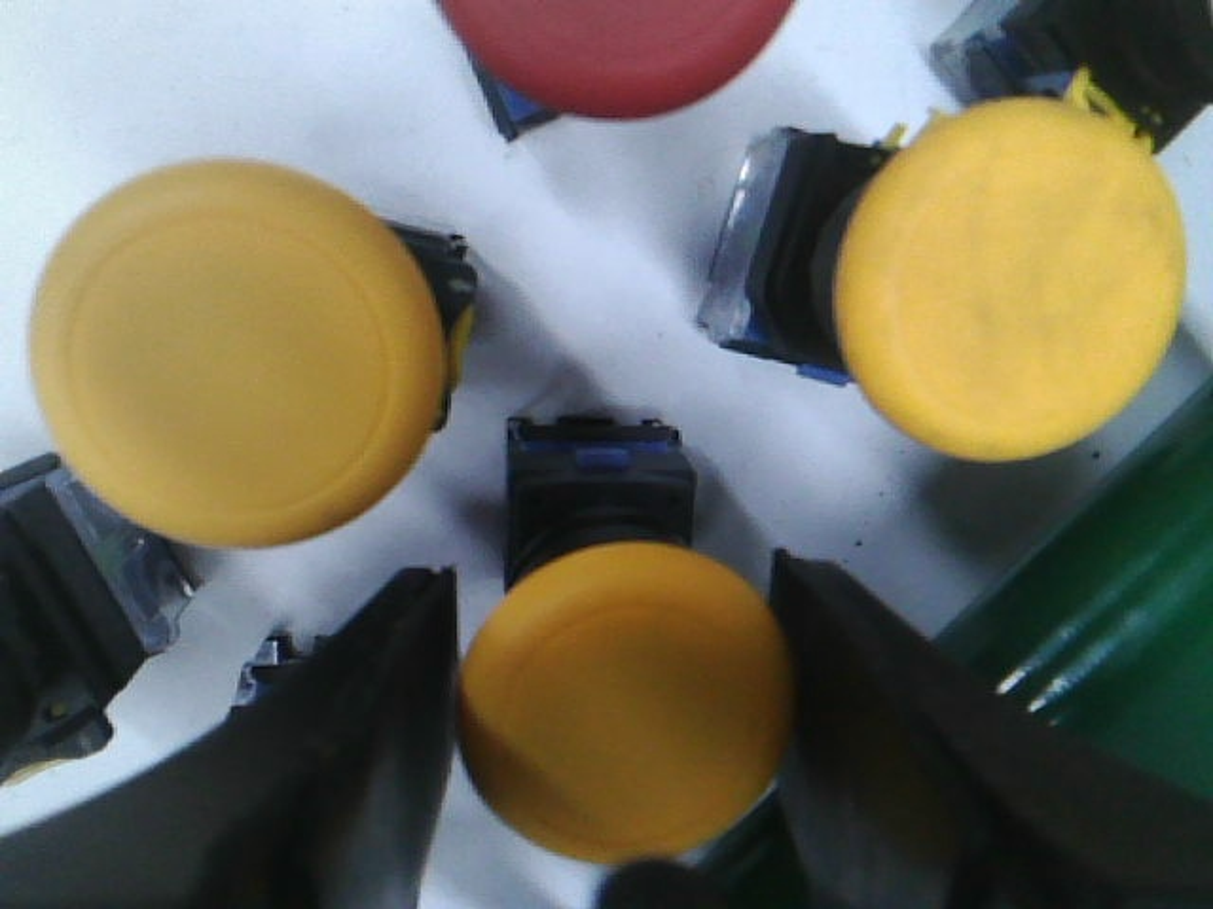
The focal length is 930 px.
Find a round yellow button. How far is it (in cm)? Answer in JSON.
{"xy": [630, 673], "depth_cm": 10.2}
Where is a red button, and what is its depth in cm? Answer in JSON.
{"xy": [596, 57], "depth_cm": 8.7}
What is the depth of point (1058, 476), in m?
0.186
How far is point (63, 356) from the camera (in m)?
0.087
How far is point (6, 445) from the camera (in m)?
0.160
